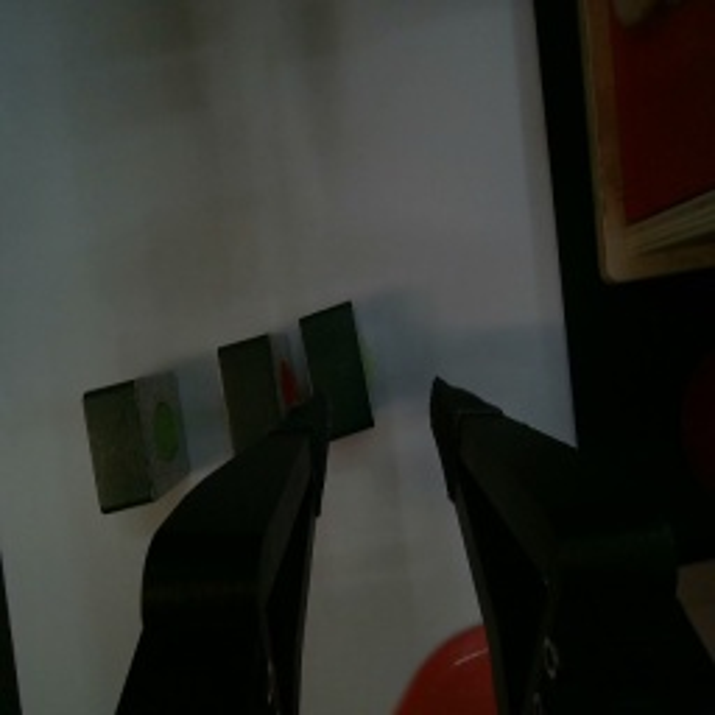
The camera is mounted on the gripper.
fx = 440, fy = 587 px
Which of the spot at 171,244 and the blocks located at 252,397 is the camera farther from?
The spot at 171,244

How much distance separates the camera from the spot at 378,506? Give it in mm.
198 millimetres

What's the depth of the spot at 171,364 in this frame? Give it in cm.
19.9 centimetres

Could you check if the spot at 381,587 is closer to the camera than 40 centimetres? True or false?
True

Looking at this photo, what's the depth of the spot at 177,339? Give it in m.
0.199 metres

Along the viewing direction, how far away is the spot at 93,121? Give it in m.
0.198 metres

